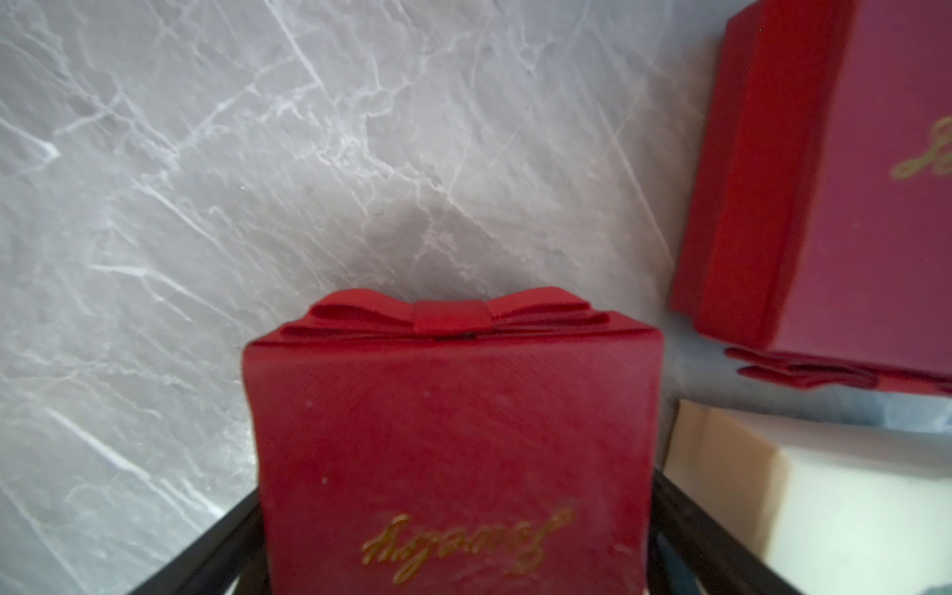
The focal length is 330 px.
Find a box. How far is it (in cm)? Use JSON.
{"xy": [452, 437], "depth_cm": 6.6}
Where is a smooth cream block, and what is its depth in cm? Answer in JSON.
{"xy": [825, 490], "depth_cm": 7.6}
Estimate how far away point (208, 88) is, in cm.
8.7
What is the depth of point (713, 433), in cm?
9.3
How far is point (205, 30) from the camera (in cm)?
8.6
